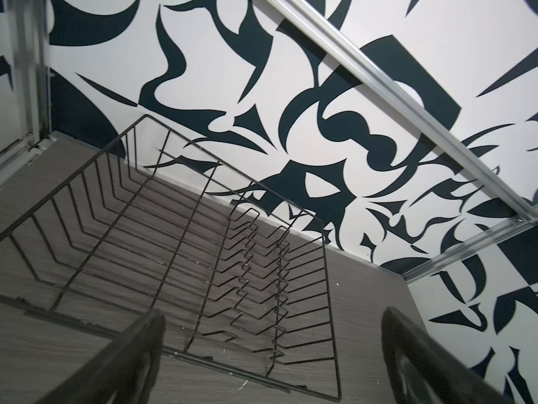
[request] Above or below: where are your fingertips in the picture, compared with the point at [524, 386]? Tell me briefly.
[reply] In the picture, the fingertips are above the point at [524, 386].
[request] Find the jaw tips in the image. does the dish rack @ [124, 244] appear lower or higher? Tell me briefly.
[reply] The dish rack @ [124, 244] is higher in the image.
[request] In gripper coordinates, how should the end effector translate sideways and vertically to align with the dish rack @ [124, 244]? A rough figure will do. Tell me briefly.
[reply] You'd move 249 mm to the left and 160 mm down.
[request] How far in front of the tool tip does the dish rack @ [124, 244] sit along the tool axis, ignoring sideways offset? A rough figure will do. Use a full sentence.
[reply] For the fingertips to be even with the dish rack @ [124, 244], the arm must advance 248 mm.
